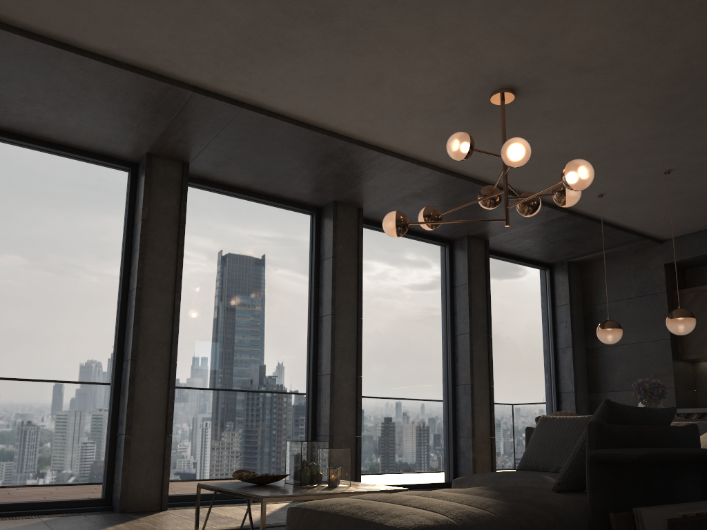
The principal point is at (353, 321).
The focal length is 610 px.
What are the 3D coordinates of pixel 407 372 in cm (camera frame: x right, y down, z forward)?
(62, 59, 694)

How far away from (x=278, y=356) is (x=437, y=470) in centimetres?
237

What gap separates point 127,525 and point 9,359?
5.54 ft

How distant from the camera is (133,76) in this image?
13.7 feet

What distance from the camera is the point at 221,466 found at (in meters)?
5.56

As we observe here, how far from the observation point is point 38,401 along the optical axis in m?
4.80

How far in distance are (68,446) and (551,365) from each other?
20.1ft

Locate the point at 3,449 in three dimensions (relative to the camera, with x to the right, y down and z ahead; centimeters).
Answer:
(-265, 98, 463)

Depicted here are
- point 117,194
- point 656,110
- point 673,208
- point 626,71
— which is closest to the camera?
point 626,71

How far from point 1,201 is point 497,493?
4.44 m

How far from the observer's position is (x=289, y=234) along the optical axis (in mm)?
6325

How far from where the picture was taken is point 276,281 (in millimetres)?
6157

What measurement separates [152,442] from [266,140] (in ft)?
8.72

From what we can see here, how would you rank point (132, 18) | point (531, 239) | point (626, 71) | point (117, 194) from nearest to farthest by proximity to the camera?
point (132, 18)
point (626, 71)
point (117, 194)
point (531, 239)

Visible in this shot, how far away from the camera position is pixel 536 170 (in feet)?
18.6

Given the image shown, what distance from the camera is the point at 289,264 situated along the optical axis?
627cm

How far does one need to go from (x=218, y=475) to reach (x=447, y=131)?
360 cm

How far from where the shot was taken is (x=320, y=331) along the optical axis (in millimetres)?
6252

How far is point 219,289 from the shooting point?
580 centimetres

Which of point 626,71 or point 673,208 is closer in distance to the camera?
point 626,71

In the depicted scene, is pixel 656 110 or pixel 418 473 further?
pixel 418 473

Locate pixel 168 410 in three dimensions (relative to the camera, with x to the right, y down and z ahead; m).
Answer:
(-1.54, 0.75, 5.07)

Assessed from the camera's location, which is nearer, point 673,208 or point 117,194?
point 117,194
